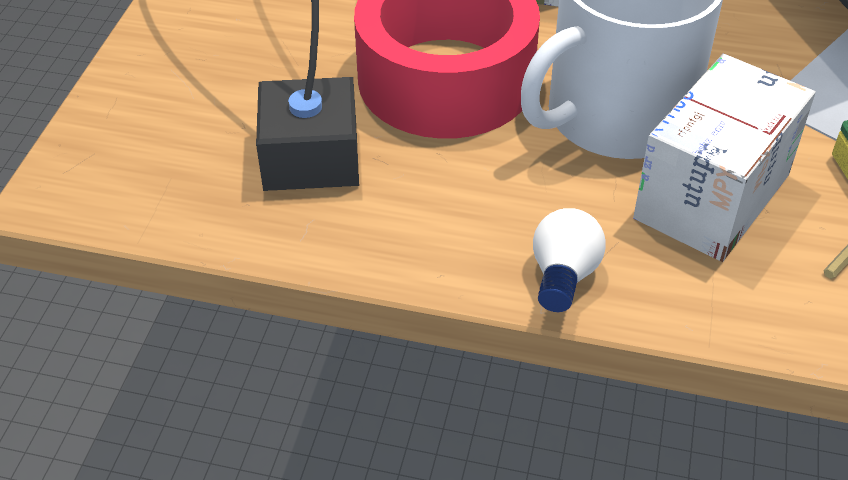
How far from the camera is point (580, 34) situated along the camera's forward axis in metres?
0.591

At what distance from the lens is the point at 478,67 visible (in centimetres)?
61.8

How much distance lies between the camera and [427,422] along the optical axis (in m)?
1.503

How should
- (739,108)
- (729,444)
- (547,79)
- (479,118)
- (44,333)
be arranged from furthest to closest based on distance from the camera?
(44,333) → (729,444) → (547,79) → (479,118) → (739,108)

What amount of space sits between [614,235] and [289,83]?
0.636ft

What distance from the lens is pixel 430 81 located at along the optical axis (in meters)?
0.621

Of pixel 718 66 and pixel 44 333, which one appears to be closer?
pixel 718 66

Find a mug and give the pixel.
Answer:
(619, 69)

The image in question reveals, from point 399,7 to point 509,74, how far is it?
90 millimetres

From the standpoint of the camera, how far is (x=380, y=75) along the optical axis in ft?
2.089

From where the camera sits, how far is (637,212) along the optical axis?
60.2 cm

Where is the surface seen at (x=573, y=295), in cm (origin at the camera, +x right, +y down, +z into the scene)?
(7.2, 2.7, 55.0)

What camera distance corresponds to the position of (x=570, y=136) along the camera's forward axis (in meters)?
0.647

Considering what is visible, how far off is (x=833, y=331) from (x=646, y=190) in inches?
4.50

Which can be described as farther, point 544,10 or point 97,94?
point 544,10

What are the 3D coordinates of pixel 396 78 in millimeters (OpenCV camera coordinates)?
(-15, -89, 629)

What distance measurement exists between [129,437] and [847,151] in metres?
1.107

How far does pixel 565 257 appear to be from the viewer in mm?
552

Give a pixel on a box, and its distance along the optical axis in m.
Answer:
[721,155], 0.552 m
